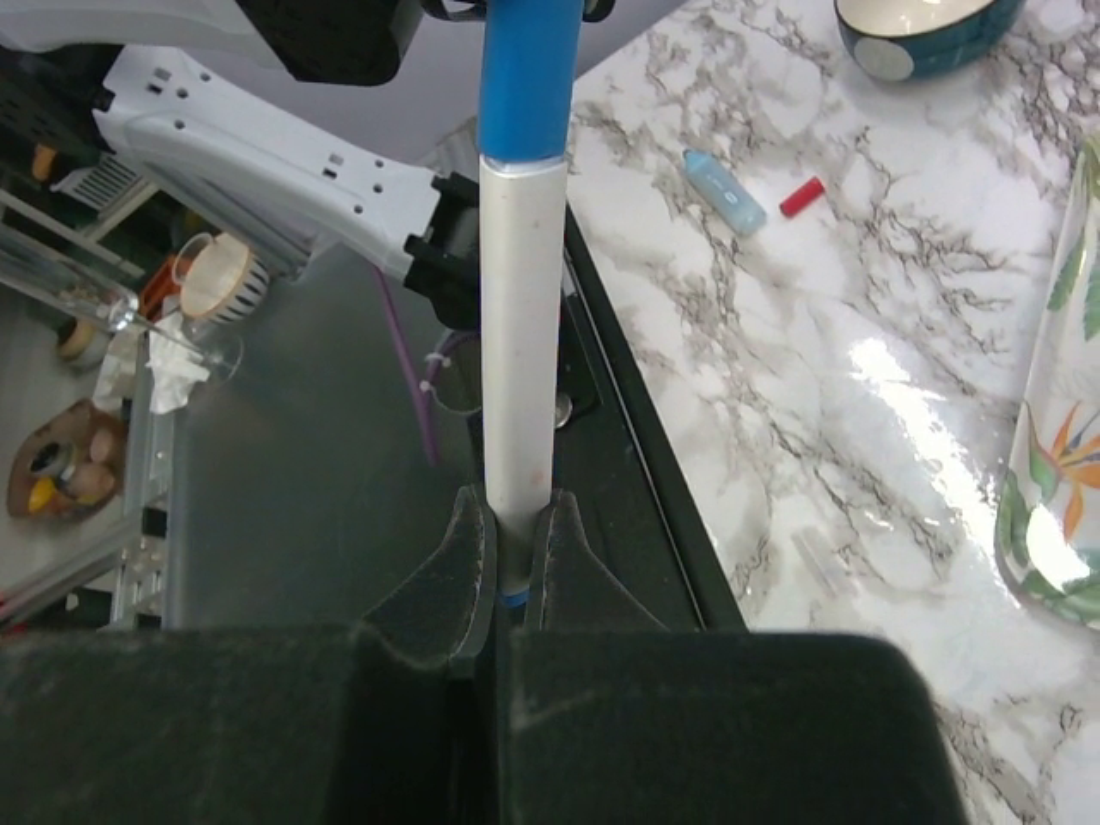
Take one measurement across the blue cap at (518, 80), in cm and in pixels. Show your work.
True size ≈ 1.1 cm
Edge pixels: (481, 76), (570, 86)
Apparent size = √((570 - 481)² + (86 - 76)²) = 90 px
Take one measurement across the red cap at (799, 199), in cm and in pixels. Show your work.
True size ≈ 3.2 cm
Edge pixels: (782, 213), (820, 184)
Apparent size = √((820 - 782)² + (213 - 184)²) = 48 px
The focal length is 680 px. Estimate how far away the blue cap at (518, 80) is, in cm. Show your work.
Distance from the camera = focal length · true size / apparent size = 680 · 1.1 / 90 = 8.3 cm
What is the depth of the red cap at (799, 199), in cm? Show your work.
Distance from the camera = focal length · true size / apparent size = 680 · 3.2 / 48 = 45.3 cm
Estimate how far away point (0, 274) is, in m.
0.592
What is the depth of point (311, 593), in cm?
57.3
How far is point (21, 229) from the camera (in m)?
2.183
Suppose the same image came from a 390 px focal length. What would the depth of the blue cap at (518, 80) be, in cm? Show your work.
Distance from the camera = focal length · true size / apparent size = 390 · 1.1 / 90 = 4.8 cm
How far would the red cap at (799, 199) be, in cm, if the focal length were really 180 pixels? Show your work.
Distance from the camera = focal length · true size / apparent size = 180 · 3.2 / 48 = 12.0 cm
